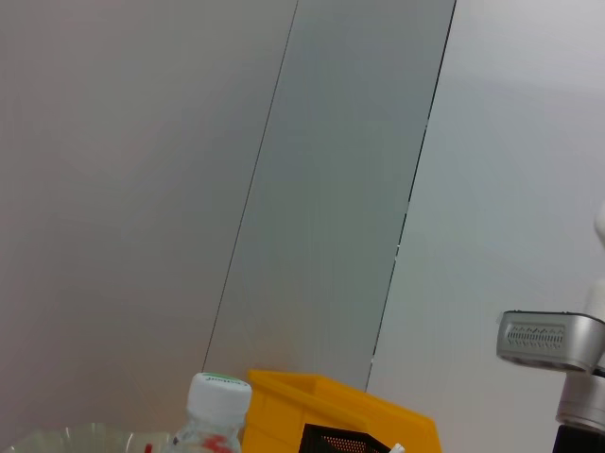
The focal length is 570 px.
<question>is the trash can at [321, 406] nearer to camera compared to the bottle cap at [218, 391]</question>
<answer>no</answer>
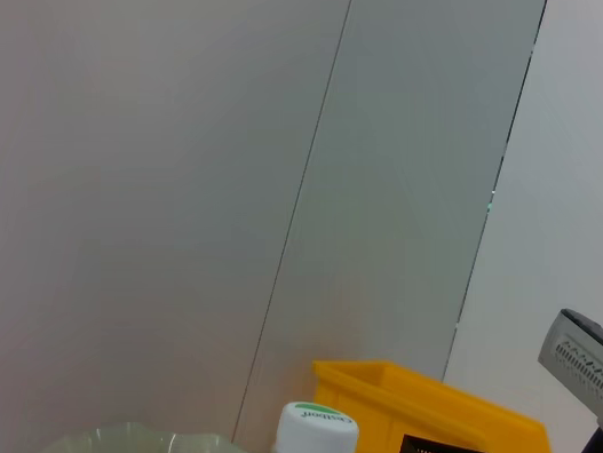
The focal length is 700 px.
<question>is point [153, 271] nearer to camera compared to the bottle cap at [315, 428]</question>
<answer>no</answer>
